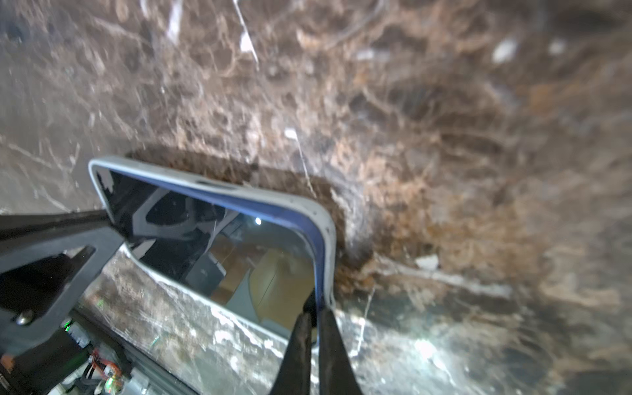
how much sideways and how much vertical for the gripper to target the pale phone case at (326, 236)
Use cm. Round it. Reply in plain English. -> Lining up the fingers on the pale phone case at (326, 236) means moving them 1 cm to the right and 4 cm up.
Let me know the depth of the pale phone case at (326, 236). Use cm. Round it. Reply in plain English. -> The pale phone case at (326, 236) is at a depth of 8 cm.
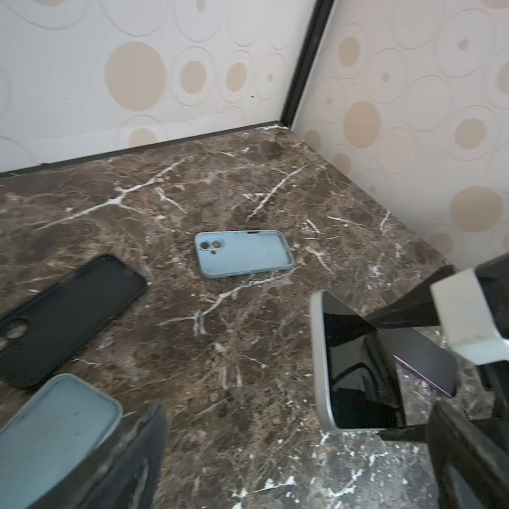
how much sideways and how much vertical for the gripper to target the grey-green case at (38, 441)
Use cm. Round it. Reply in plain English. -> Lining up the fingers on the grey-green case at (38, 441) means moving them 22 cm to the left and 16 cm down.
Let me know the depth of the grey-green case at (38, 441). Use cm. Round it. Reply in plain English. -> The grey-green case at (38, 441) is at a depth of 25 cm.
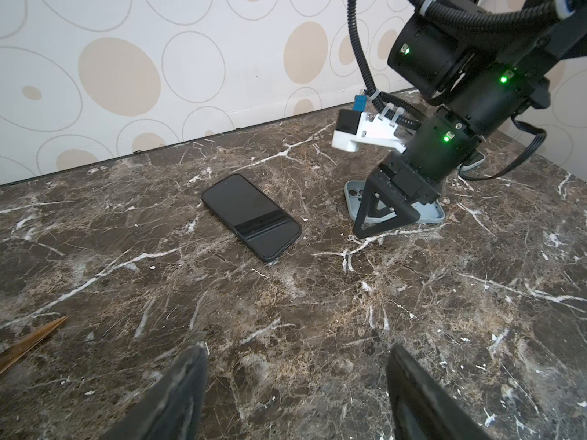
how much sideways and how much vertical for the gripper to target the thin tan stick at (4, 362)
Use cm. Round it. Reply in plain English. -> Lining up the fingers on the thin tan stick at (4, 362) means moving them 27 cm to the left and 13 cm down.
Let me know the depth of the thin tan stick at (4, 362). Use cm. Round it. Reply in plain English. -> The thin tan stick at (4, 362) is at a depth of 23 cm.
